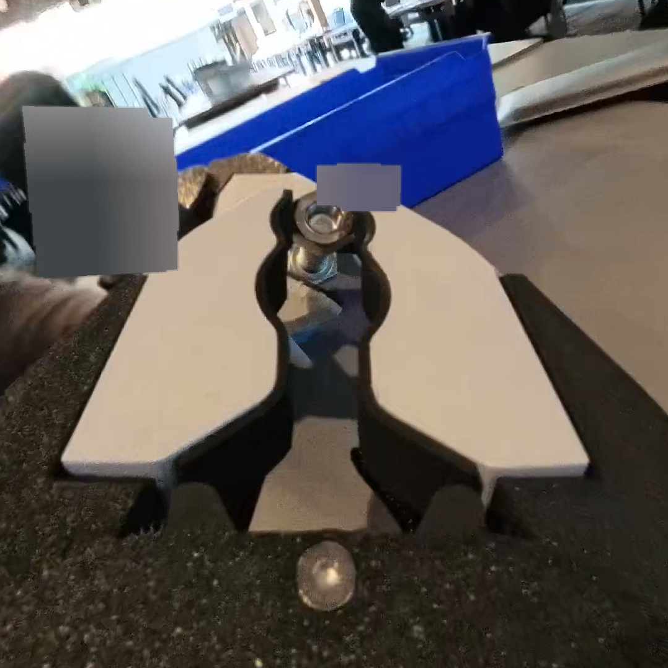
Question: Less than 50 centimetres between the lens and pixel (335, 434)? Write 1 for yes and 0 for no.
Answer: 1

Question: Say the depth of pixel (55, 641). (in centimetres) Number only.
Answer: 5.1

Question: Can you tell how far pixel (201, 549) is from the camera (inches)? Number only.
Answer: 2.2

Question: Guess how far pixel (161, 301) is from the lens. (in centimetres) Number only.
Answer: 8.8

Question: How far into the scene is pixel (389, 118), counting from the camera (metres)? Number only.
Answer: 0.352

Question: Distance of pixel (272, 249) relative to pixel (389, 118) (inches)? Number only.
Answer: 11.8

